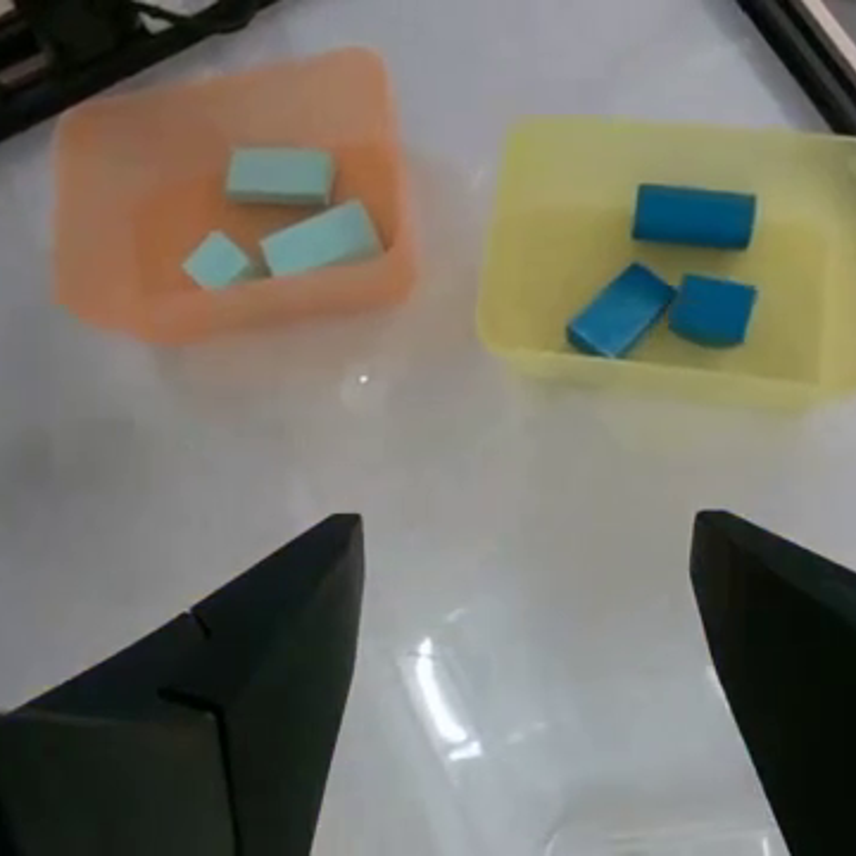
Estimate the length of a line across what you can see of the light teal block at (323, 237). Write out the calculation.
Actual size ≈ 6.0 cm
Opposite edges: (265, 252), (371, 226)
Size in the image = sqrt((371 - 265)^2 + (252 - 226)^2) = 109 px
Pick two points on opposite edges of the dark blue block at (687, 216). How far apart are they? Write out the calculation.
Actual size ≈ 6.3 cm
Opposite edges: (634, 211), (755, 223)
Size in the image = sqrt((755 - 634)^2 + (223 - 211)^2) = 122 px
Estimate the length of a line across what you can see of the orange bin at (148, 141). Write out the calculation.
Actual size ≈ 13.8 cm
Opposite edges: (203, 83), (248, 326)
Size in the image = sqrt((248 - 203)^2 + (326 - 83)^2) = 247 px
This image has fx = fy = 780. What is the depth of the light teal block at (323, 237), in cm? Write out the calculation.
Depth = focal length * actual size / size in the image = 780 * 6.0 / 109 = 42.9 cm
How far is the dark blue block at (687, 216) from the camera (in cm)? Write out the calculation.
Depth = focal length * actual size / size in the image = 780 * 6.3 / 122 = 40.3 cm
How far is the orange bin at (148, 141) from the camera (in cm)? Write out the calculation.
Depth = focal length * actual size / size in the image = 780 * 13.8 / 247 = 43.6 cm
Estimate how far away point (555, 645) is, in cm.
39.2
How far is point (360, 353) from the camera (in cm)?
44.1
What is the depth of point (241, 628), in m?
0.07
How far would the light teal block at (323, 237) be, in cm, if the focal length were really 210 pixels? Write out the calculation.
Depth = focal length * actual size / size in the image = 210 * 6.0 / 109 = 11.6 cm
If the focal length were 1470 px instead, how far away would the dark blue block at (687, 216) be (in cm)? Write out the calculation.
Depth = focal length * actual size / size in the image = 1470 * 6.3 / 122 = 75.9 cm
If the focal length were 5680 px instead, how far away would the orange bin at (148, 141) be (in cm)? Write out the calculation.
Depth = focal length * actual size / size in the image = 5680 * 13.8 / 247 = 317.3 cm
